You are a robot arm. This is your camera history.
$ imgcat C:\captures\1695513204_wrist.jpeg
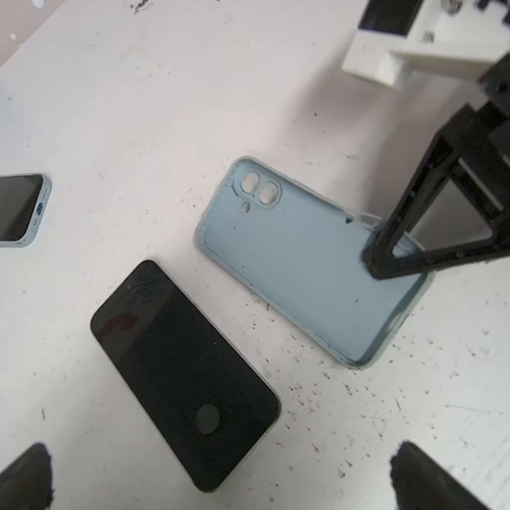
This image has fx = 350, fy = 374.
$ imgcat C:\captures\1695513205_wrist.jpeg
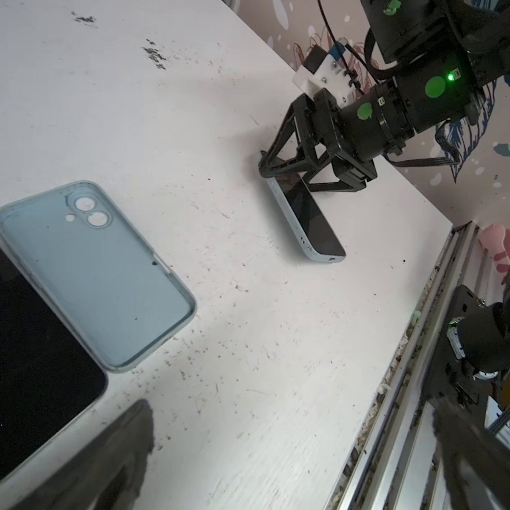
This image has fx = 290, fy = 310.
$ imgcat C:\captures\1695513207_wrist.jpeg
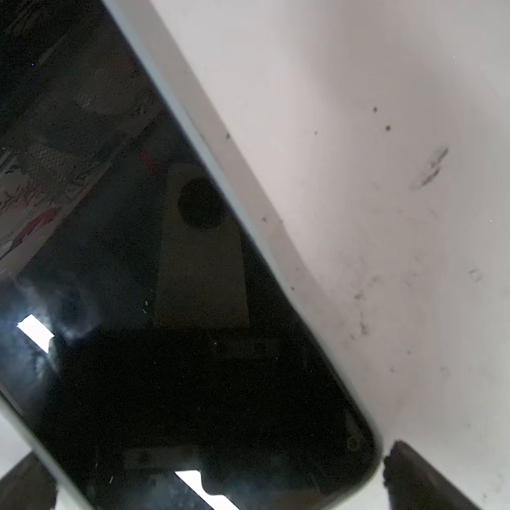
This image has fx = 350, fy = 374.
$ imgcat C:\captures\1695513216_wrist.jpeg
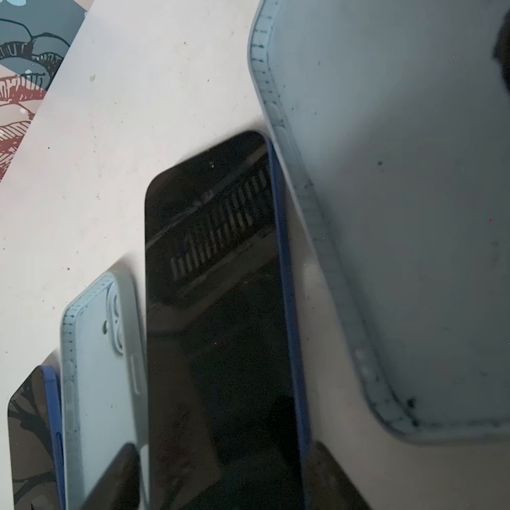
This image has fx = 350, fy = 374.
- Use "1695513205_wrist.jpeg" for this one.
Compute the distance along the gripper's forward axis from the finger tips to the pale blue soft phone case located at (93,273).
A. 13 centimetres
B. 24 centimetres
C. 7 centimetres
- A. 13 centimetres
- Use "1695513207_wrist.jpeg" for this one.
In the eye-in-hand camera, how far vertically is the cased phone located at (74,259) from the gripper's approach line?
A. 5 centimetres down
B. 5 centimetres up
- B. 5 centimetres up
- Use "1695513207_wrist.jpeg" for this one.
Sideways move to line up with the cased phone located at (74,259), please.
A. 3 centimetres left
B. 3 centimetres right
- A. 3 centimetres left
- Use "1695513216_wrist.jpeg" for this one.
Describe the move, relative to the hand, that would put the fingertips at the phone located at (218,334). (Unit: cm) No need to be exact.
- 0 centimetres right; 0 centimetres up; 5 centimetres forward
